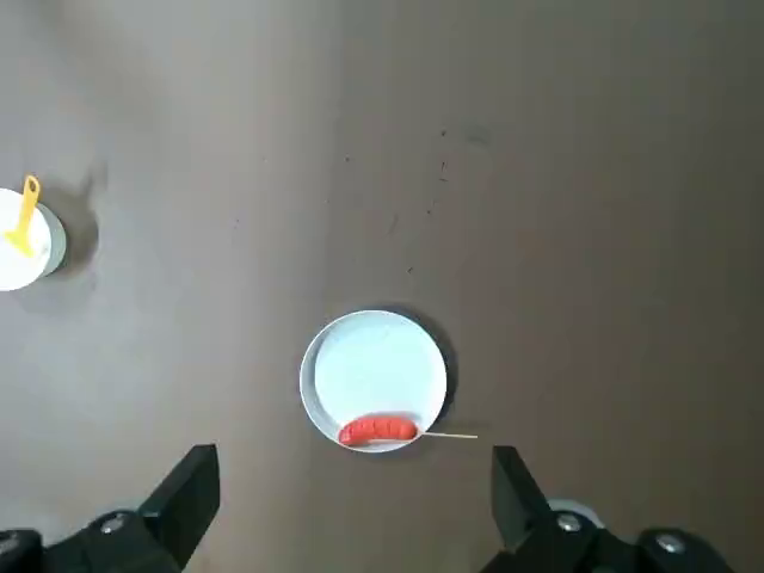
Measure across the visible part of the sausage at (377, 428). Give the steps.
Physical size ~ 9.6 cm
Edge pixels: (339, 432), (415, 425)
Size in pixels = sqrt((415 - 339)**2 + (432 - 425)**2) = 76 px
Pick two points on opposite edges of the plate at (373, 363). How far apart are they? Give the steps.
Physical size ~ 18.4 cm
Edge pixels: (300, 382), (445, 382)
Size in pixels = 445 - 300 = 145 px
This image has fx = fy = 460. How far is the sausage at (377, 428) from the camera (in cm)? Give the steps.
Depth = focal length * physical size / size in pixels = 460 * 9.6 / 76 = 58.1 cm
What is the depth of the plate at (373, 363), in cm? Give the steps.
Depth = focal length * physical size / size in pixels = 460 * 18.4 / 145 = 58.4 cm
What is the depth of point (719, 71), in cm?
55.7
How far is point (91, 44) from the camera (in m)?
0.555
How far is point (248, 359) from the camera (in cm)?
59.5
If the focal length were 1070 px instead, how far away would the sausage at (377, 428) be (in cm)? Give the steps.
Depth = focal length * physical size / size in pixels = 1070 * 9.6 / 76 = 135.2 cm
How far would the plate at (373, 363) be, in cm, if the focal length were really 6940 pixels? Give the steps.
Depth = focal length * physical size / size in pixels = 6940 * 18.4 / 145 = 880.7 cm
